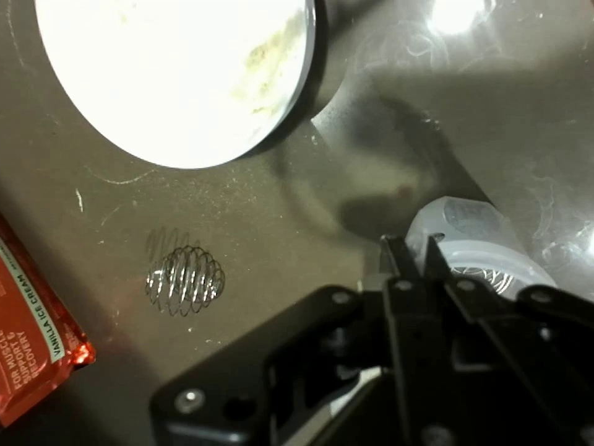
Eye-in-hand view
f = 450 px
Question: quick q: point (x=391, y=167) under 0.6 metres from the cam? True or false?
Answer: true

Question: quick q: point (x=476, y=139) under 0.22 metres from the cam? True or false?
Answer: false

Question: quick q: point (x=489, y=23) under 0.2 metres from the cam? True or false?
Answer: false

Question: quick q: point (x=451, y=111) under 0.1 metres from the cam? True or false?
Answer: false

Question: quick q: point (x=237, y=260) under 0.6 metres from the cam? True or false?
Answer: true

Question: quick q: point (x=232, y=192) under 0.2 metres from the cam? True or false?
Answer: false

